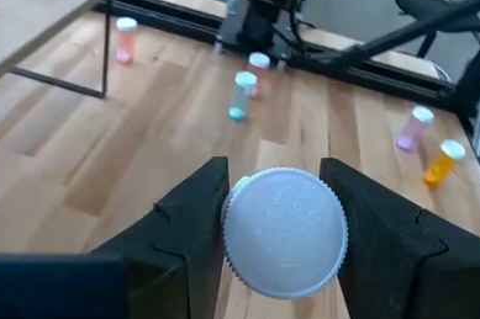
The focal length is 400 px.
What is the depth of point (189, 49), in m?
0.648
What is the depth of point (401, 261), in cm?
6.4
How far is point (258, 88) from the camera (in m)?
0.592
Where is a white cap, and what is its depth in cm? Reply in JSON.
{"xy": [284, 219], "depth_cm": 8.3}
